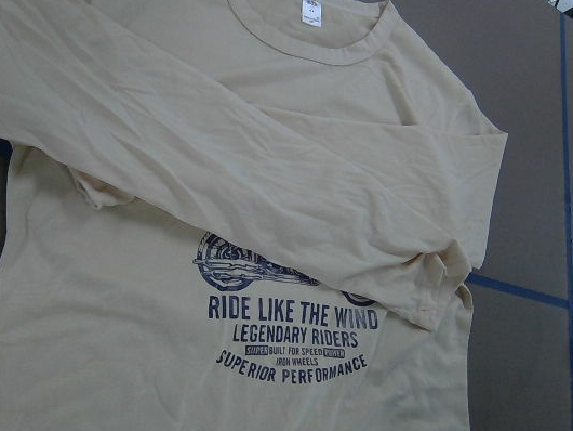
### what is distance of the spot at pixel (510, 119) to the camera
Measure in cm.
59.5 centimeters

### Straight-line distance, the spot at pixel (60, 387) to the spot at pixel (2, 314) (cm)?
5.6 centimeters

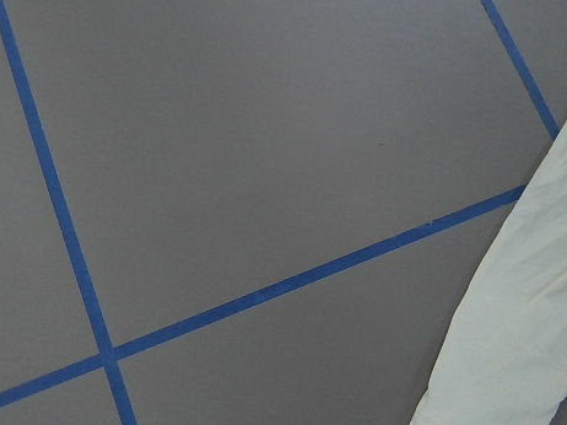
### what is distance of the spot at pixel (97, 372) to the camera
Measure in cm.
42.2 centimeters

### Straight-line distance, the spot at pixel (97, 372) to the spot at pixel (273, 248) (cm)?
15.7 centimeters

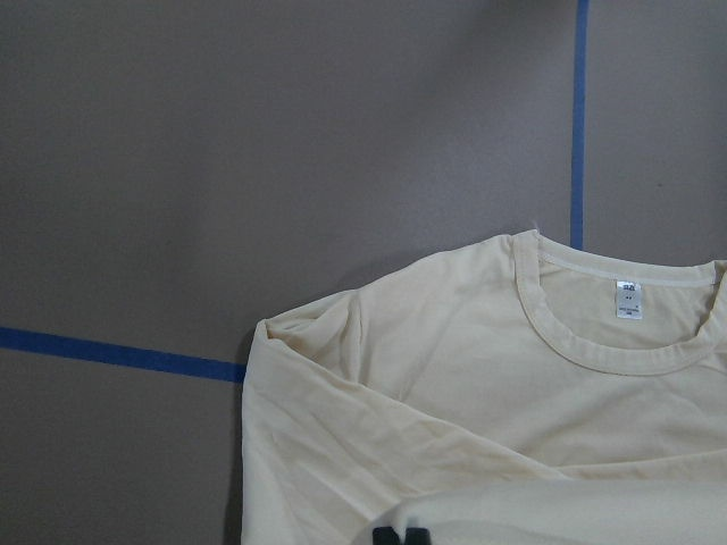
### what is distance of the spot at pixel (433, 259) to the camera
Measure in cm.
33.4 centimeters

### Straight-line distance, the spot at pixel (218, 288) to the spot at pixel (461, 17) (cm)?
26.6 centimeters

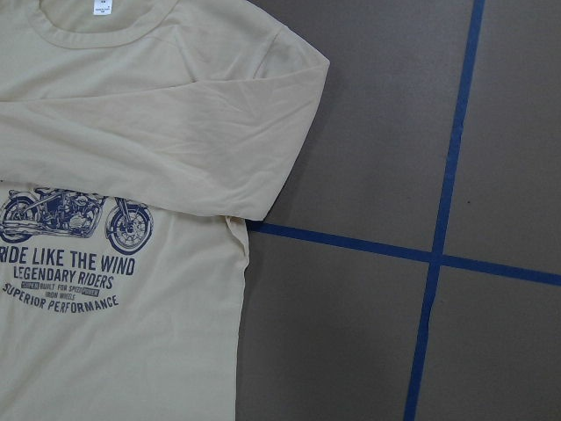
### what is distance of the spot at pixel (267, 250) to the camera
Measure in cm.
39.5 centimeters

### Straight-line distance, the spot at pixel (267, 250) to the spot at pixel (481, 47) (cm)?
28.2 centimeters

